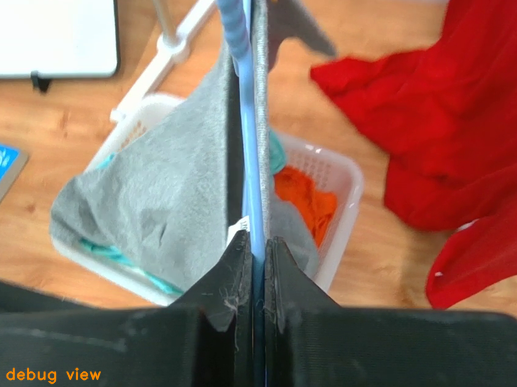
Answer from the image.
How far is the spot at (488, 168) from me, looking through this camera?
48.2 cm.
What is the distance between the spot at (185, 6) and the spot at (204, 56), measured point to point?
15.1 cm.
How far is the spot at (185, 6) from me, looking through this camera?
81.4 cm.
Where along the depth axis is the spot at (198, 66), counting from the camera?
74.3 cm.
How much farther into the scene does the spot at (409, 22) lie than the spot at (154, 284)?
26.8 cm.
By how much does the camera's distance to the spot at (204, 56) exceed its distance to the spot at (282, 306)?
67.3 cm.
